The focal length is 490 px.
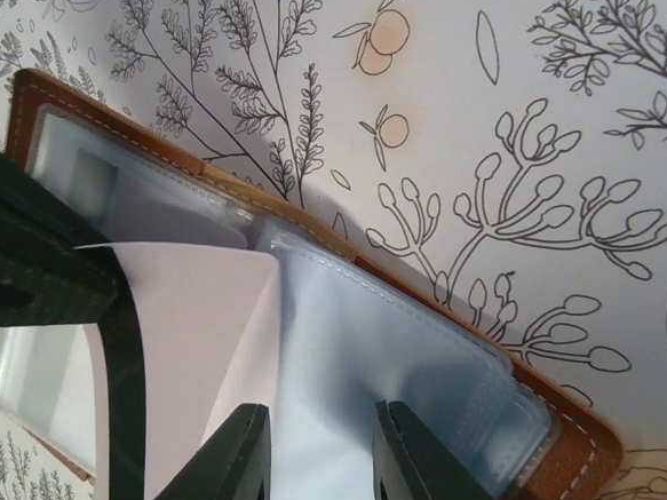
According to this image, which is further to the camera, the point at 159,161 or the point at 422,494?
the point at 159,161

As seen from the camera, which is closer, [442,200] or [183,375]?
[442,200]

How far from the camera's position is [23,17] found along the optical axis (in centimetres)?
19.1

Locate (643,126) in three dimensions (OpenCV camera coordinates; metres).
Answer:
(0.049, -0.019, 0.078)

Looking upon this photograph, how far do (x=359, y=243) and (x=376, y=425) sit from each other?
3.8 centimetres

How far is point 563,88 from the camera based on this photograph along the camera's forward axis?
8.4 cm

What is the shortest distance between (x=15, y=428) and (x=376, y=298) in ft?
0.63

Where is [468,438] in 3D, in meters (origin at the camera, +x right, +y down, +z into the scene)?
(0.025, 0.034, 0.090)

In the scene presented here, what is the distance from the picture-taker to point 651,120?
3.05 inches

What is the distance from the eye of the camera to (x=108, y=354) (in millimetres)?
122

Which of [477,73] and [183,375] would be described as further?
[183,375]

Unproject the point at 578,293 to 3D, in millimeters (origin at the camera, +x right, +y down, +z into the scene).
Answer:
(41, 7, 84)

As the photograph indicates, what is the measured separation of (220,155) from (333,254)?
48 millimetres

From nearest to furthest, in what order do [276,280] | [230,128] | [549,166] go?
[549,166], [276,280], [230,128]

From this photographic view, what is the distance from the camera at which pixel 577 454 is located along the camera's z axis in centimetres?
8.2

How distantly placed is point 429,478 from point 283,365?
52mm

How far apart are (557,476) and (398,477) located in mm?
31

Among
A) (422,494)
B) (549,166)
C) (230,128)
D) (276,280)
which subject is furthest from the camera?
(230,128)

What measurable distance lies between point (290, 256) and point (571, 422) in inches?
2.42

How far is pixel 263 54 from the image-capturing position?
12.1cm

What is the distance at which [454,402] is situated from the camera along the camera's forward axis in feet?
0.30

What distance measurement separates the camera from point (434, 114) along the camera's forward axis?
0.320ft

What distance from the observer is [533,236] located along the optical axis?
0.287ft
